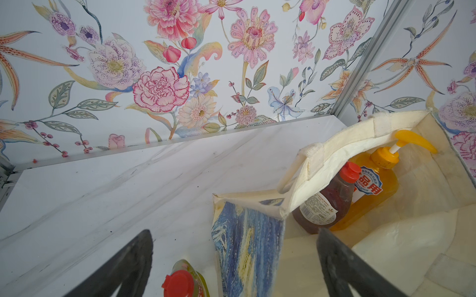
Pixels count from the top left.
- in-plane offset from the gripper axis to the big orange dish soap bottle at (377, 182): 24 centimeters right, then 9 centimeters down.
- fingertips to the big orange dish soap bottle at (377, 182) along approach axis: 16 centimeters.
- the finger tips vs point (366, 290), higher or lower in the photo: Higher.
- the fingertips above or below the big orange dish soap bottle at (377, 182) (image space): Below.
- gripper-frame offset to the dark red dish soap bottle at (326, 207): 18 centimeters right, then 16 centimeters down, then 18 centimeters forward.
